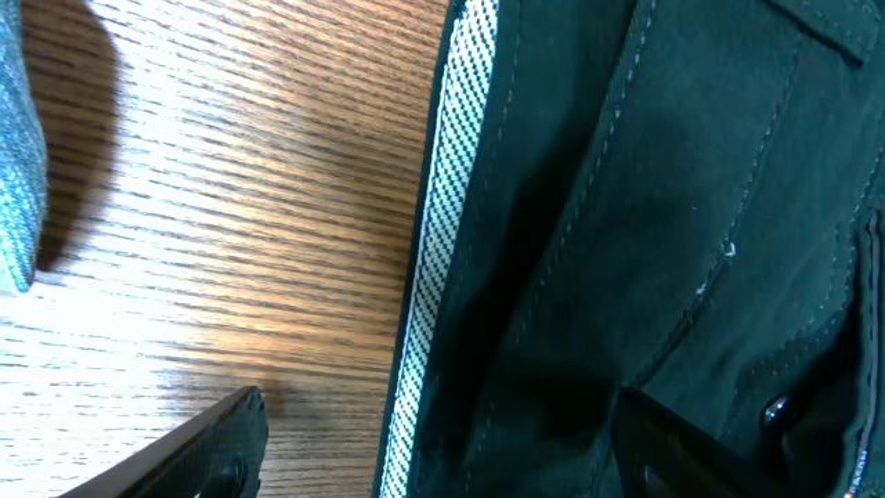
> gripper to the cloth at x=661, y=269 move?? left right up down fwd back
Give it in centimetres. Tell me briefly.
5.9cm to the right, 1.5cm up and 3.5cm forward, relative to the hand.
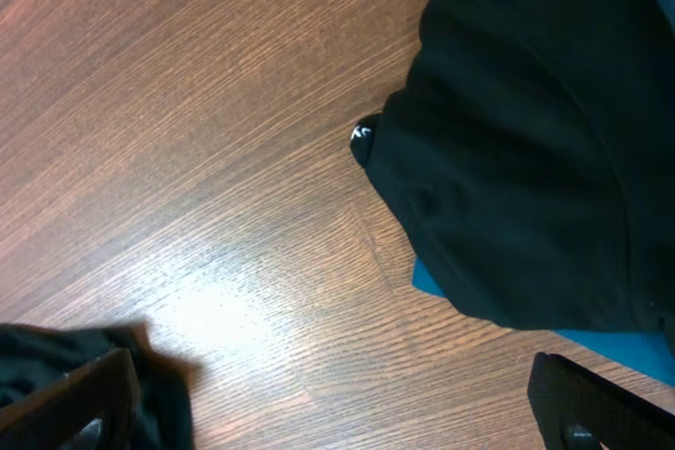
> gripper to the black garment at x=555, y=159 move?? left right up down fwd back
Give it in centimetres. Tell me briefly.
9.7cm to the right, 1.9cm up and 11.2cm forward, relative to the hand.
